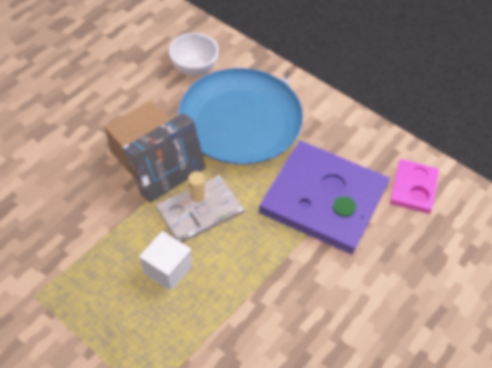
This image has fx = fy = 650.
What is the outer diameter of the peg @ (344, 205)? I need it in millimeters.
35 mm
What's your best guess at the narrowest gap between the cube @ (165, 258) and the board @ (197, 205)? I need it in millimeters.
18 mm
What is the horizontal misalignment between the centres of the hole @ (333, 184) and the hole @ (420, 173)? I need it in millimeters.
146 mm
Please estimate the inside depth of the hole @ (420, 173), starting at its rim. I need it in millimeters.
5 mm
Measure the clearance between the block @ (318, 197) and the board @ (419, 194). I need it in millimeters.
9 mm
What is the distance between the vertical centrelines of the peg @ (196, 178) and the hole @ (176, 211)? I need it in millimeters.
42 mm
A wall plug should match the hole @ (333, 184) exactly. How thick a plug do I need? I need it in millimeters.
39 mm
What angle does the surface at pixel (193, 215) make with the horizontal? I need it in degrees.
1°
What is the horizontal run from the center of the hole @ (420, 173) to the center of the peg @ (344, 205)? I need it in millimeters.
150 mm
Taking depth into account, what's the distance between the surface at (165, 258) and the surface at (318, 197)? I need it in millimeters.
255 mm
